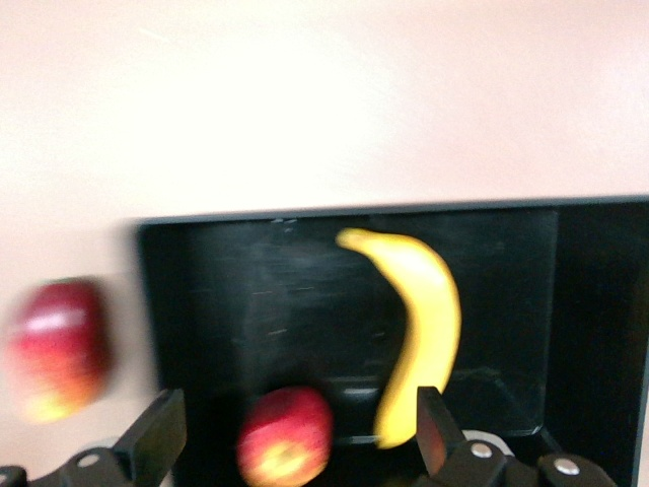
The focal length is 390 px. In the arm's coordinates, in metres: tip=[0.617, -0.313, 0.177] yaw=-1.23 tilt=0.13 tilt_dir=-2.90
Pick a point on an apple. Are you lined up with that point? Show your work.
Apple: at (286, 433)
Where the gripper would land: (318, 274)
Error right in the image ≈ -0.024 m
Error up in the image ≈ -0.105 m
Image right, in the arm's axes = (cos(yaw), sin(yaw)) = (cos(-1.23), sin(-1.23)) = (0.334, -0.942)
Image up, in the arm's axes = (-sin(yaw), cos(yaw)) = (0.942, 0.334)
Move = error right × image right + error up × image up = -0.024 × (0.334, -0.942) + (-0.105) × (0.942, 0.334) = (-0.107, -0.012) m
Target = tip + move = (0.617, -0.313) + (-0.107, -0.012) = (0.510, -0.325) m
Length of the move = √((-0.107)² + (-0.012)²) = 0.108 m
Lined up (within 0.02 m)? 0.108 ≥ 0.02, so no
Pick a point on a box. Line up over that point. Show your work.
Box: at (254, 303)
Where the gripper would land: (318, 274)
Error right in the image ≈ -0.058 m
Error up in the image ≈ -0.025 m
Image right, in the arm's axes = (cos(yaw), sin(yaw)) = (cos(-1.23), sin(-1.23)) = (0.334, -0.942)
Image up, in the arm's axes = (-sin(yaw), cos(yaw)) = (0.942, 0.334)
Move = error right × image right + error up × image up = -0.058 × (0.334, -0.942) + (-0.025) × (0.942, 0.334) = (-0.043, 0.046) m
Target = tip + move = (0.617, -0.313) + (-0.043, 0.046) = (0.574, -0.267) m
Length of the move = √((-0.043)² + 0.046²) = 0.063 m
Lined up already (within 0.02 m)? 0.063 ≥ 0.02, so no
